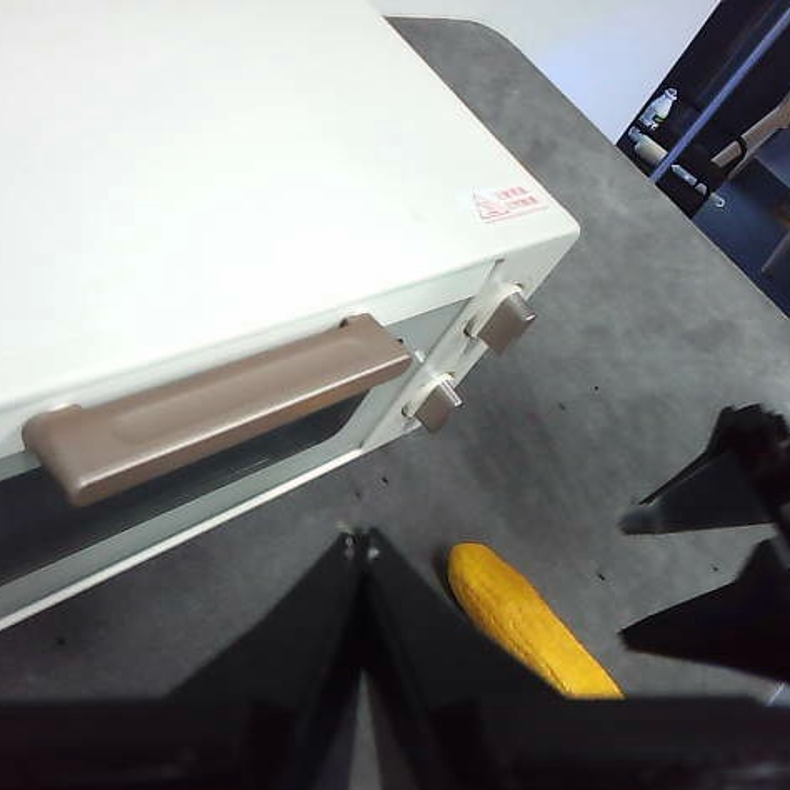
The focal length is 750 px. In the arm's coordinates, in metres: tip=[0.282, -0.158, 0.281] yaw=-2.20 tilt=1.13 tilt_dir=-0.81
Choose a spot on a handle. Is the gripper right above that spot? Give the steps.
Handle: at (102, 450)
Where the gripper would land: (258, 694)
Offset right in the image ≈ -0.049 m
Offset up in the image ≈ 0.062 m
Image right, in the arm's axes = (cos(yaw), sin(yaw)) = (cos(-2.20), sin(-2.20)) = (-0.589, -0.808)
Image up, in the arm's axes = (-sin(yaw), cos(yaw)) = (0.808, -0.589)
Move = offset right * image right + offset up * image up = -0.049 * (-0.589, -0.808) + 0.062 * (0.808, -0.589) = (0.079, 0.003) m
Goal = tip + move = (0.282, -0.158) + (0.079, 0.003) = (0.361, -0.155) m
Length of the move = sqrt(0.079^2 + 0.003^2) = 0.079 m
Lined up (within 0.02 m)? 0.079 >= 0.02, so no
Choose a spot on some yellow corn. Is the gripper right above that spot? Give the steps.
Yellow corn: at (499, 599)
Where the gripper would land: (258, 694)
Offset right in the image ≈ 0.174 m
Offset up in the image ≈ 0.139 m
Image right, in the arm's axes = (cos(yaw), sin(yaw)) = (cos(-2.20), sin(-2.20)) = (-0.589, -0.808)
Image up, in the arm's axes = (-sin(yaw), cos(yaw)) = (0.808, -0.589)
Move = offset right * image right + offset up * image up = 0.174 * (-0.589, -0.808) + 0.139 * (0.808, -0.589) = (0.010, -0.222) m
Goal = tip + move = (0.282, -0.158) + (0.010, -0.222) = (0.292, -0.380) m
Length of the move = sqrt(0.010^2 + (-0.222)^2) = 0.222 m
Lined up (within 0.02 m)? 0.222 >= 0.02, so no
